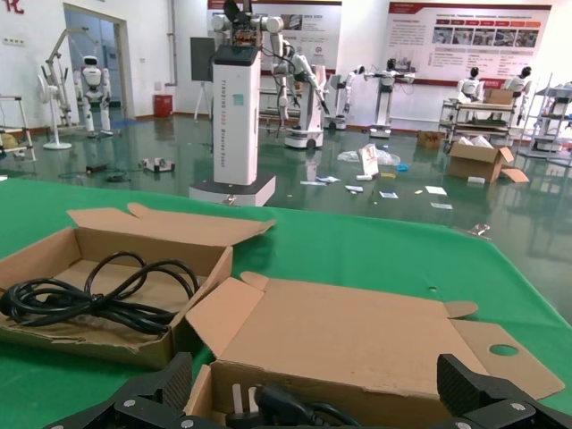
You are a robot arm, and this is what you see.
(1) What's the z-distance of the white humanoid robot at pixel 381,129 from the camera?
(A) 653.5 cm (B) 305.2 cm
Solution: A
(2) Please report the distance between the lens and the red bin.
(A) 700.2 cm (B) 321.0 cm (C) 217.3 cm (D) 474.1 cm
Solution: A
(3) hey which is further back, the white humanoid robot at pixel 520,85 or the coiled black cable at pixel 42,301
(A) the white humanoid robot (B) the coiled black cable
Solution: A
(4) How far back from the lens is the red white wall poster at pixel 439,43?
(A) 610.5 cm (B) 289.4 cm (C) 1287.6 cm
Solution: A
